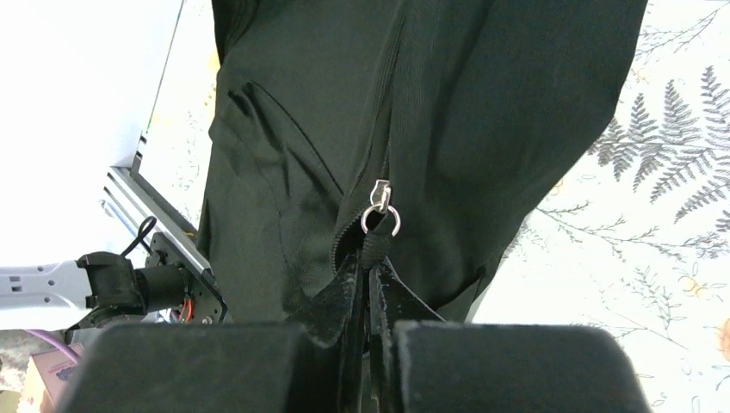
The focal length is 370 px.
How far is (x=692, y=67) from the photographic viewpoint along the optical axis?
24.1cm

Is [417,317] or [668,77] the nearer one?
[417,317]

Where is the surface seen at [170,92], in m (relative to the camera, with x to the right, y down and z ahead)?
(-0.311, -0.185, 0.578)

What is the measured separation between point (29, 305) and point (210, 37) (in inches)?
15.36

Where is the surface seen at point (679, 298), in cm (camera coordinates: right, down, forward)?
(20.6, 5.8, 24.4)

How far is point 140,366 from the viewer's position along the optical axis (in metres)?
0.032

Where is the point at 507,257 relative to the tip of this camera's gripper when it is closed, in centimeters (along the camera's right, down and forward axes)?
(11.4, 2.0, 15.4)

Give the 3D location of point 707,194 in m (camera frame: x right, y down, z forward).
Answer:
(0.218, -0.010, 0.237)

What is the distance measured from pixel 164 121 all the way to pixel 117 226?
0.236 meters

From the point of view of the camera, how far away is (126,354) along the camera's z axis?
32 millimetres

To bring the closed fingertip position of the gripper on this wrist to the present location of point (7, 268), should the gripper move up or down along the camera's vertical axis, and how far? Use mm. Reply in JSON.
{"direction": "down", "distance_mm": 37}

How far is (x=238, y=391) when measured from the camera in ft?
0.100

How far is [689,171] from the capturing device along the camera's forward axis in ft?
0.792

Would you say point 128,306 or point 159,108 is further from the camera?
point 159,108

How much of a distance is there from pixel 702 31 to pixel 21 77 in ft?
2.578

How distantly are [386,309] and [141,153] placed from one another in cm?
70.8

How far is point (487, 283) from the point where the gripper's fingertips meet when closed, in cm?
19.1

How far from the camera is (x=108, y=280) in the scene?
43.3 cm

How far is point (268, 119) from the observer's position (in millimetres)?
375

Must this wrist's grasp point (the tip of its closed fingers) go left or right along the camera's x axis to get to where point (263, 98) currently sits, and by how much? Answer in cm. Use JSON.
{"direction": "left", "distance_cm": 10.5}

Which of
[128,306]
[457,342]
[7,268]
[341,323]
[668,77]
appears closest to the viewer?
[457,342]

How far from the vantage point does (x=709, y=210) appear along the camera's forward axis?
0.236 metres

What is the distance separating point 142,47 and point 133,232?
317mm

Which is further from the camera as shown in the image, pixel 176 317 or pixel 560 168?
pixel 176 317

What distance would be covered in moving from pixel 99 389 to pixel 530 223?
303 millimetres

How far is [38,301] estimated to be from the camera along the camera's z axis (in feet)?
1.190

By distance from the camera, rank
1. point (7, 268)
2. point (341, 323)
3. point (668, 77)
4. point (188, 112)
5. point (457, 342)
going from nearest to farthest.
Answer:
point (457, 342) < point (341, 323) < point (668, 77) < point (7, 268) < point (188, 112)
